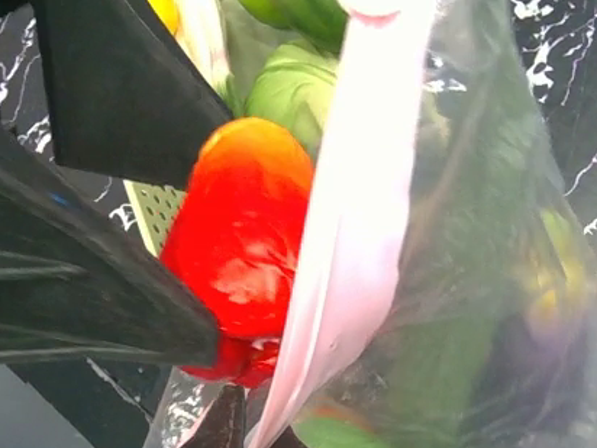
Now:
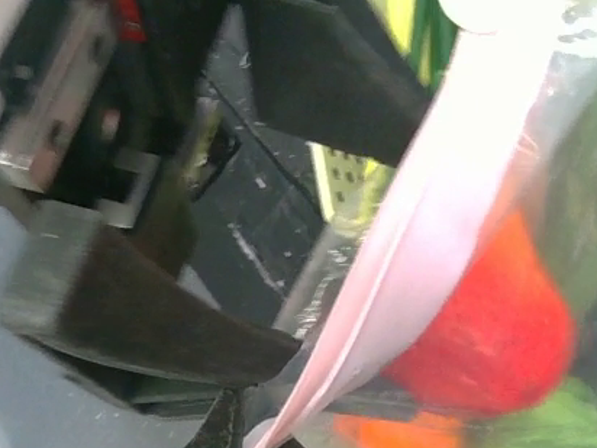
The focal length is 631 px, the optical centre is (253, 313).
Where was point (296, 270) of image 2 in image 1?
[151, 388]
